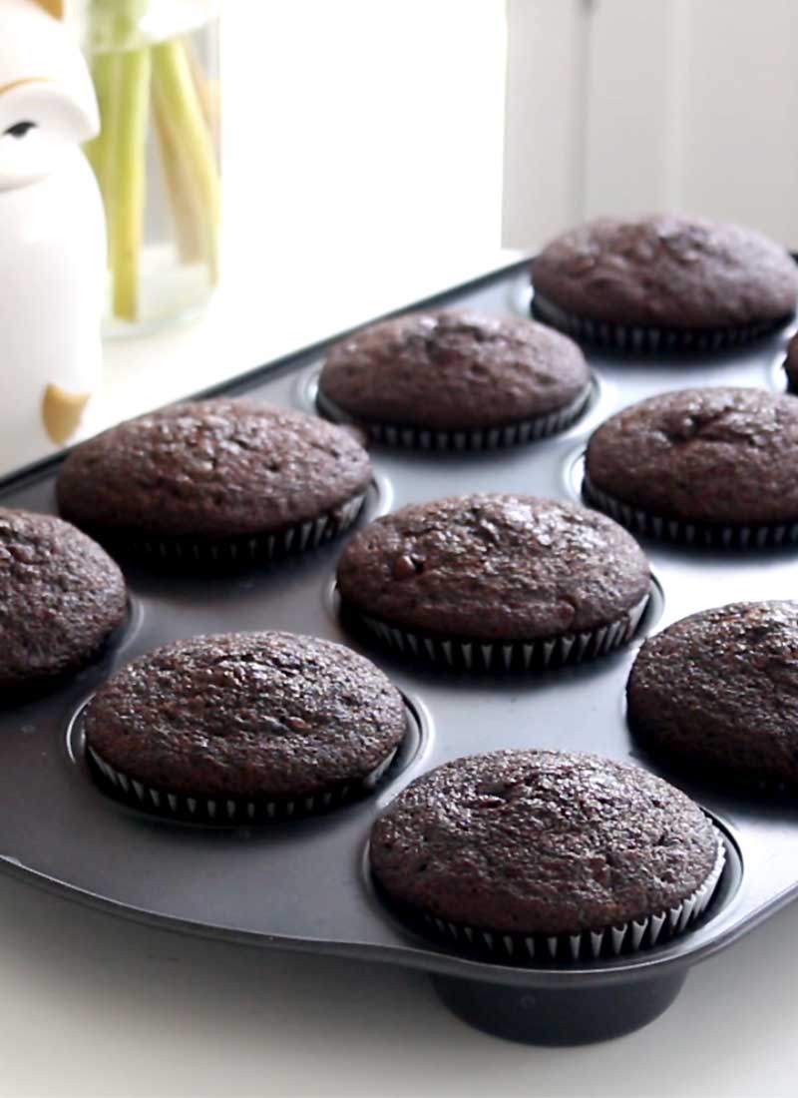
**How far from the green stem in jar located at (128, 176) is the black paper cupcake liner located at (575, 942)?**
39.6 cm

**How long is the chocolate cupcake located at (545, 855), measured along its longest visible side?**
7.3 cm

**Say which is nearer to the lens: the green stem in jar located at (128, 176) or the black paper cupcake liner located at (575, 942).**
the black paper cupcake liner

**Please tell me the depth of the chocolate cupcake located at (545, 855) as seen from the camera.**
59.5 cm

